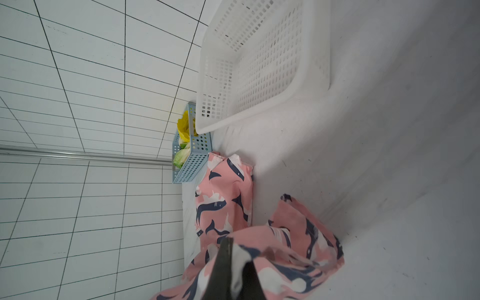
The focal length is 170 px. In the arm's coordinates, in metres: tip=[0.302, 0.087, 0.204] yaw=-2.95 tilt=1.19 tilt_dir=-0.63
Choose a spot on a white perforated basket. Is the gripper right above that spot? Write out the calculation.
White perforated basket: pixel (265, 52)
Going straight down, the gripper lands at: (380, 226)
Offset right in the picture ≈ -0.155 m
Offset up in the picture ≈ 0.347 m
Picture right, in the arm's axes = (cos(yaw), sin(yaw)) = (cos(-2.95), sin(-2.95)) = (-0.982, -0.190)
Picture up, in the arm's axes = (-sin(yaw), cos(yaw)) = (0.190, -0.982)
Move = offset right × picture right + offset up × picture up = -0.155 × (-0.982, -0.190) + 0.347 × (0.190, -0.982) = (0.218, -0.311) m
Goal = tip + move = (0.302, 0.087) + (0.218, -0.311) = (0.520, -0.224) m
Distance to move = √(0.218² + (-0.311)²) = 0.380 m
Lined up (within 0.02 m)? 0.380 ≥ 0.02, so no
